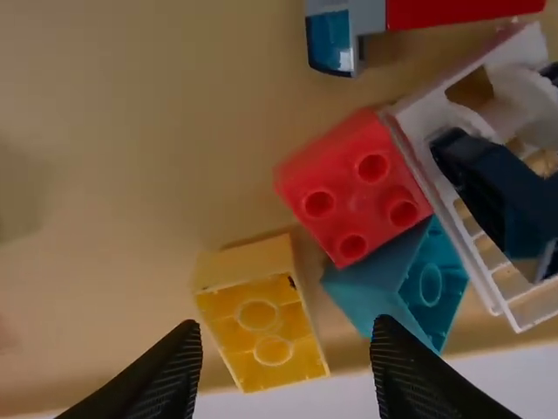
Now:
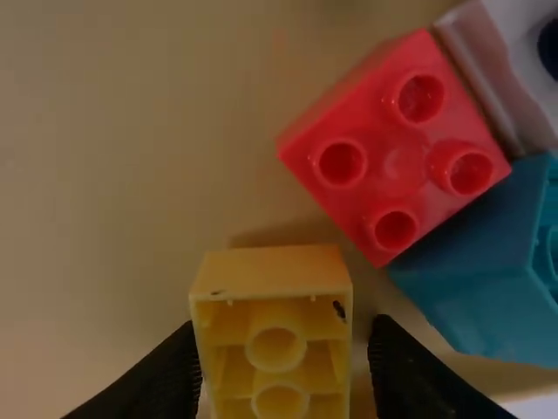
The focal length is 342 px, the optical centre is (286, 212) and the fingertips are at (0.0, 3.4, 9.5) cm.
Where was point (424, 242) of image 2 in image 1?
[369, 256]
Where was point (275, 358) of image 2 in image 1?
[261, 322]
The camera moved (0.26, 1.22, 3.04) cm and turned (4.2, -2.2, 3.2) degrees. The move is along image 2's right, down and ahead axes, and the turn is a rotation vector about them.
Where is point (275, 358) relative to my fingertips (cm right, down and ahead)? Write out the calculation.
Match in image 1: (261, 322)
Lens distortion: small
Without the rotation = (261, 322) rotated by (-4.2, 2.2, -3.2) degrees = (281, 351)
Parallax in y = 351 - 358 = -7 px, too small to triangulate
Estimated depth: about 7.2 cm
Right of the camera = (x - centre x) * depth / focal length = (275 - 286) * 7.2 / 342 = -0.2 cm
Down from the camera = (y - centre y) * depth / focal length = (358 - 212) * 7.2 / 342 = 3.1 cm
Offset = (right, down, depth) - fingertips = (-0.2, 3.1, 7.2) - (0.0, 3.4, 9.5) = (-0.2, -0.3, -2.3) cm
If I closed now, would that point be between the fingertips? maybe
